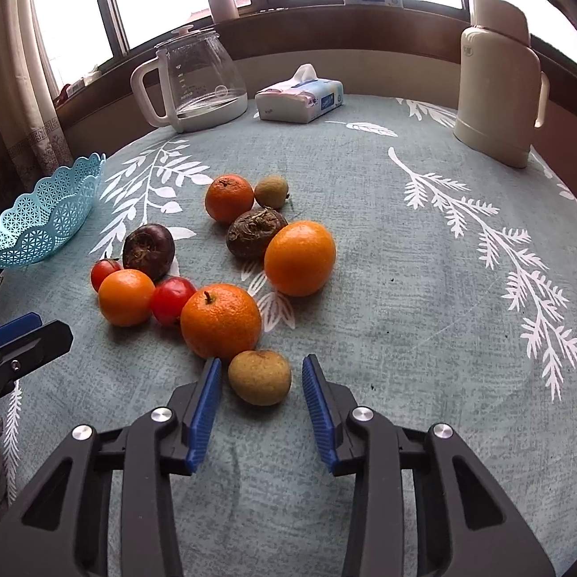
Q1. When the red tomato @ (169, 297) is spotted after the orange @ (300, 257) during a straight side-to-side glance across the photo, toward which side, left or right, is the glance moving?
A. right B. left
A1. B

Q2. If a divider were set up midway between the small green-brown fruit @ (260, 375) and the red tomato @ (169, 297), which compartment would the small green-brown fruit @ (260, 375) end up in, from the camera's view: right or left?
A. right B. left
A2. A

